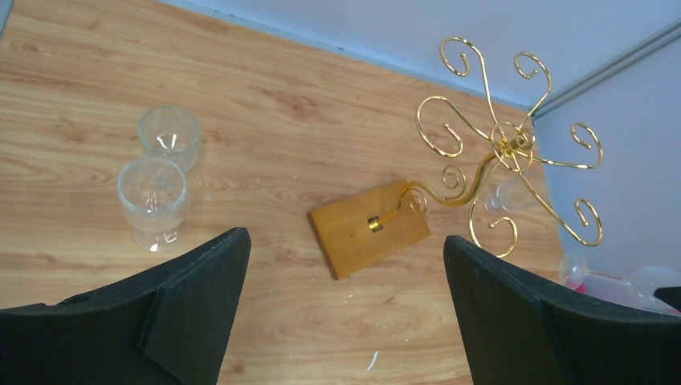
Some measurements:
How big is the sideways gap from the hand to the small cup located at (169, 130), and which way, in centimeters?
To line the gripper up with the small cup located at (169, 130), it needs to move 24.8 cm to the left.

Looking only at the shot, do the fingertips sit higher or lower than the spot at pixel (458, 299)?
The fingertips are higher in the shot.

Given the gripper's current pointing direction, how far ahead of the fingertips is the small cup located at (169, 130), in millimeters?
Along where the gripper points, the separation between its tips and the small cup located at (169, 130) is 285 mm.

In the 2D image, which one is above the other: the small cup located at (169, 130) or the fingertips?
In the 2D image, the small cup located at (169, 130) is above the fingertips.

